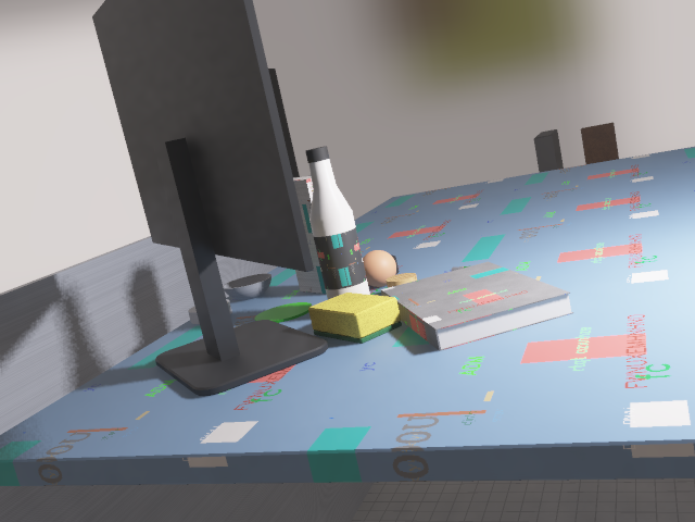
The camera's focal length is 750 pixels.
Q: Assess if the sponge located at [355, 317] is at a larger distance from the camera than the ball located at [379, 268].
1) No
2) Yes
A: 1) No
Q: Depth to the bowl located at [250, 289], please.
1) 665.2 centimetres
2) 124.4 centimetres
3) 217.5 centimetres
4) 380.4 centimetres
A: 2) 124.4 centimetres
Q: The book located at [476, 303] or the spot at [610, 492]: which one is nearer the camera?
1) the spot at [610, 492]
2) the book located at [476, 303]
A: 2) the book located at [476, 303]
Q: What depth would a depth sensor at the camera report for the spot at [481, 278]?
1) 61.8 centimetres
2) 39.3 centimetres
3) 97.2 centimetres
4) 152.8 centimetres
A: 3) 97.2 centimetres
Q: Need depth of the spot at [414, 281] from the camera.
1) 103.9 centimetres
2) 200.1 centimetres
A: 1) 103.9 centimetres
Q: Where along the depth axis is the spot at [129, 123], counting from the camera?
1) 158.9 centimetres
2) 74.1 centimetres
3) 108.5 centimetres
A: 3) 108.5 centimetres
